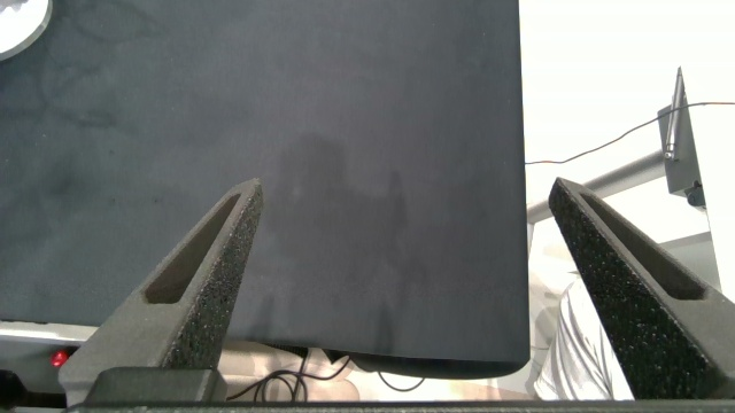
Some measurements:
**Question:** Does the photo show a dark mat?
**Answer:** yes

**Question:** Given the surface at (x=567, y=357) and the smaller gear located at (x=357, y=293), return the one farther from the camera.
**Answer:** not in this picture

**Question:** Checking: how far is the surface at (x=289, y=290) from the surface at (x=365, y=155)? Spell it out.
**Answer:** six inches

